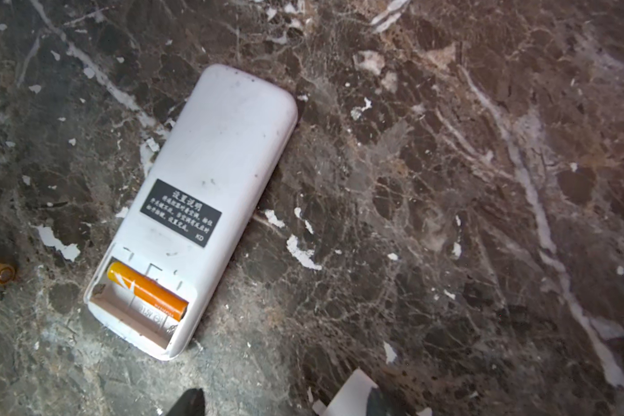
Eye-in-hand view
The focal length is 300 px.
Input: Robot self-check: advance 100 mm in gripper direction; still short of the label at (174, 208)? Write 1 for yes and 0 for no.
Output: 0
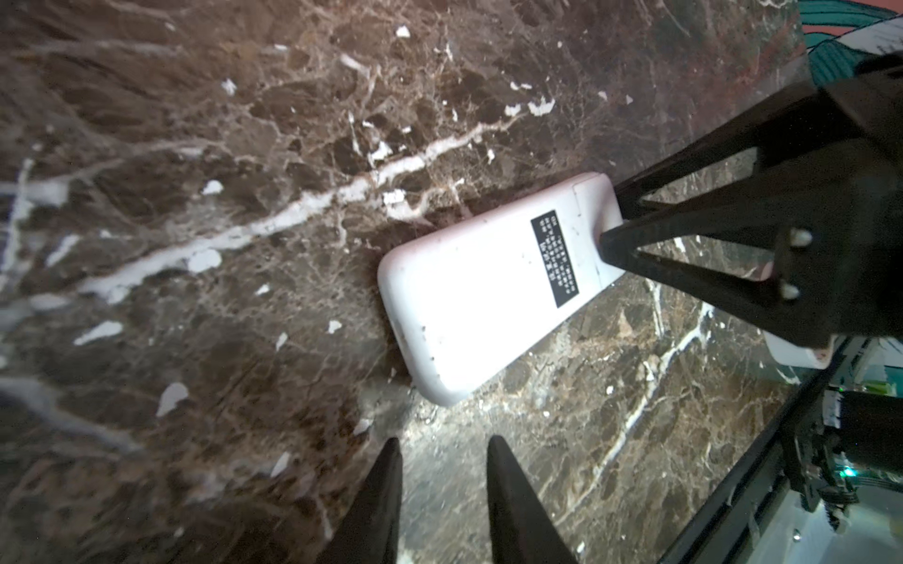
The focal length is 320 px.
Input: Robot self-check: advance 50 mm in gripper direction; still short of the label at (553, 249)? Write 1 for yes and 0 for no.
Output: 1
